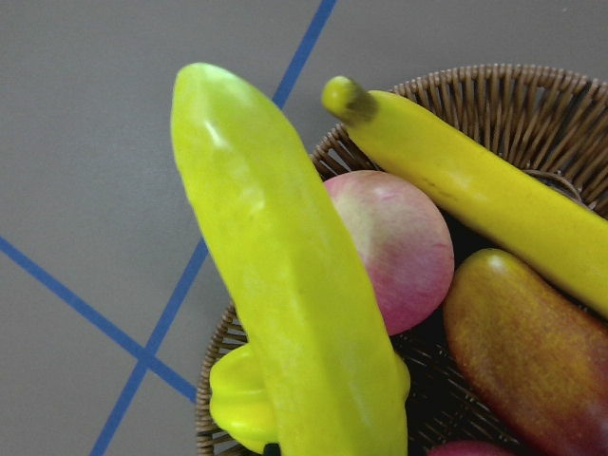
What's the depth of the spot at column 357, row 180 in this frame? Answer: 19.1 cm
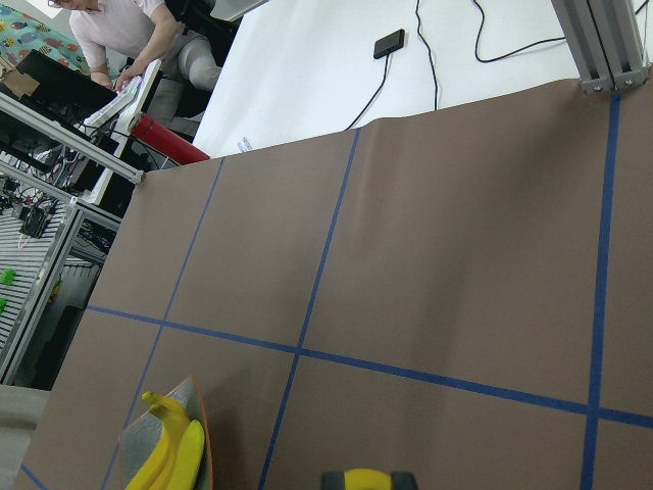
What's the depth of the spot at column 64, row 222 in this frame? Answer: 179.0 cm
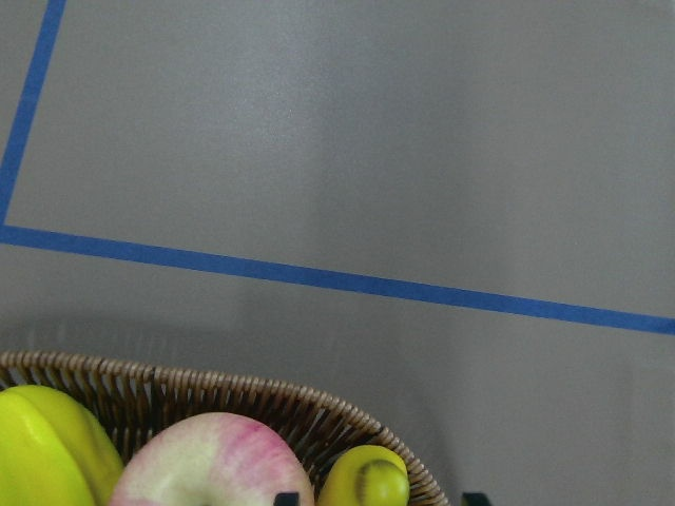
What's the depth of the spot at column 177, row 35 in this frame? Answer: 29.4 cm
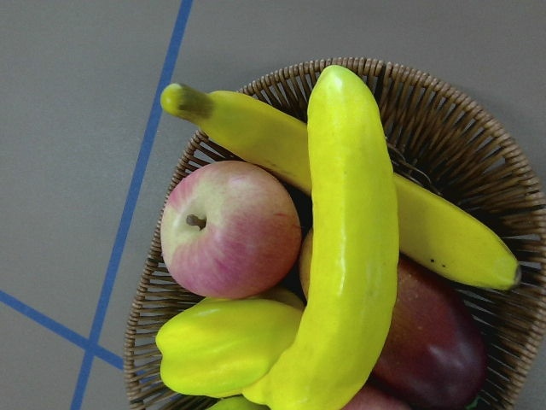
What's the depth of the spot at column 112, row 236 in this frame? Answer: 33.5 cm
